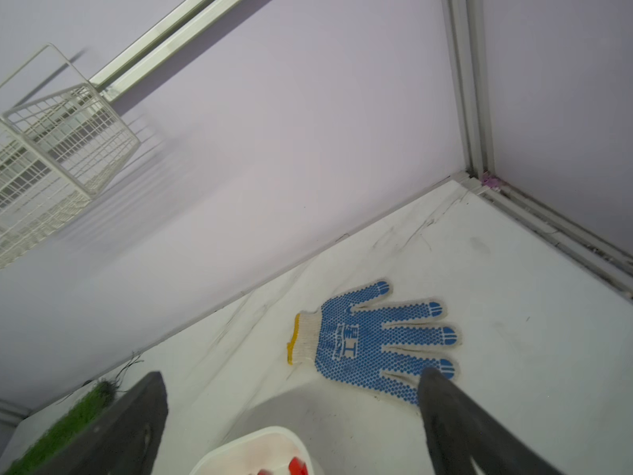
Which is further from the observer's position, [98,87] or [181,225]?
[181,225]

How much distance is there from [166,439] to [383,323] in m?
0.373

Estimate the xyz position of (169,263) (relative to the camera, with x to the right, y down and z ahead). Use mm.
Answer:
(-283, 47, 484)

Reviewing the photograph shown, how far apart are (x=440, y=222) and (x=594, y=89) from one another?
0.691 feet

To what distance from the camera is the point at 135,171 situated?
38.2cm

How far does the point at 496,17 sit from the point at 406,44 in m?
0.100

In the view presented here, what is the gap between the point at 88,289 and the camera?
47.4 cm

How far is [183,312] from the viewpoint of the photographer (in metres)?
0.556

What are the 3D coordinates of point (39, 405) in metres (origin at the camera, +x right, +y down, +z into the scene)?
(-0.722, 0.409, 0.625)

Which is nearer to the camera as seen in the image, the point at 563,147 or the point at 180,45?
the point at 180,45

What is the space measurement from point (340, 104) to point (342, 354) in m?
0.336

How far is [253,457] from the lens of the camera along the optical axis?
307 mm

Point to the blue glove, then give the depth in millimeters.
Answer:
[378,342], 360 millimeters

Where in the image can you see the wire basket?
(16,172)

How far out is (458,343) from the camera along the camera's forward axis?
0.327 metres

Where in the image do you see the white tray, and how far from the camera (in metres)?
(262, 432), 0.279 metres

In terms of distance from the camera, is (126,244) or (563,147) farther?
(126,244)

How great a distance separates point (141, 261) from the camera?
18.35 inches

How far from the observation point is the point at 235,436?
0.358 meters

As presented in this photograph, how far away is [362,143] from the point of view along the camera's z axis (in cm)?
44.8
